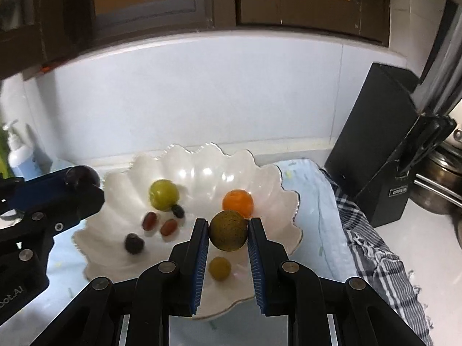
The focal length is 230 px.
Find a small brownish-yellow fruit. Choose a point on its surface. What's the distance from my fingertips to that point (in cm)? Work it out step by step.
Where the fingertips would meet: pixel (229, 225), depth ≈ 12.9 cm
Small brownish-yellow fruit: pixel (227, 229), depth ≈ 11.5 cm
Ahead = object depth − fingertip depth = 11.5 − 12.9 = -1.4 cm
Right of the fingertips ≈ -0.1 cm
Down from the fingertips ≈ -0.2 cm
Straight-line distance = √(ahead² + right² + down²) = √((-1.4)² + (-0.1)² + (-0.2)²) = 1.4 cm
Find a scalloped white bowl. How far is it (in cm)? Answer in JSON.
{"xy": [203, 175], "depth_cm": 37.2}
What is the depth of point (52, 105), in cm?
31.2
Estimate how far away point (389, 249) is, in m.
0.25
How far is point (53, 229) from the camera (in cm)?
8.6
